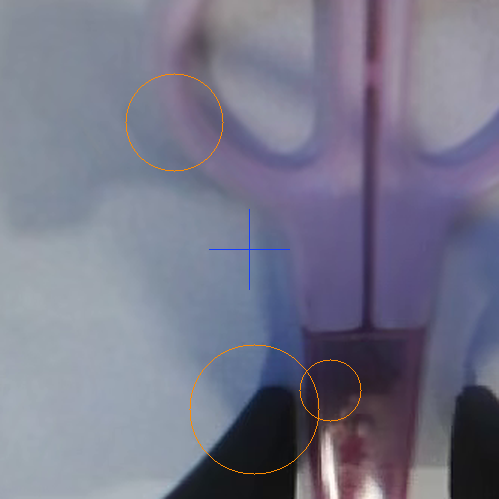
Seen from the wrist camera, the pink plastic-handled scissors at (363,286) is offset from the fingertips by 2 millimetres left.
